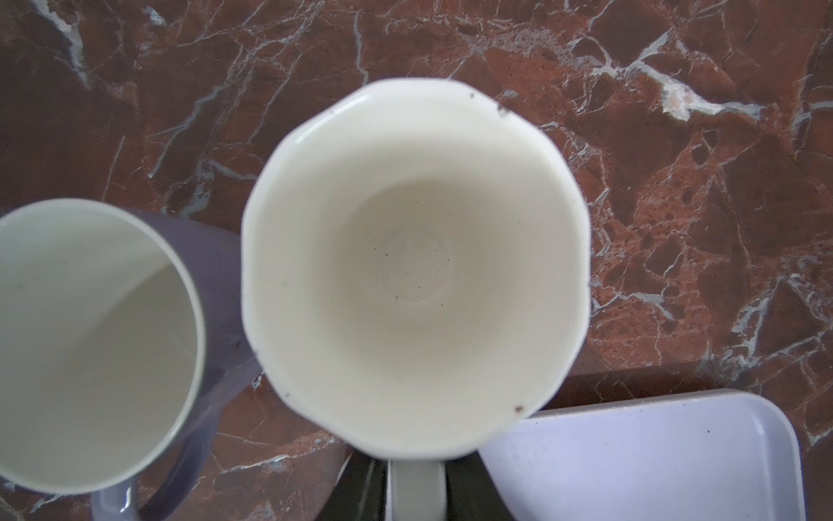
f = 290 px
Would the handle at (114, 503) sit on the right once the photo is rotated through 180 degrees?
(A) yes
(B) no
(A) yes

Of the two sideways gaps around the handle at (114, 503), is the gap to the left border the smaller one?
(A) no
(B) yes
(B) yes

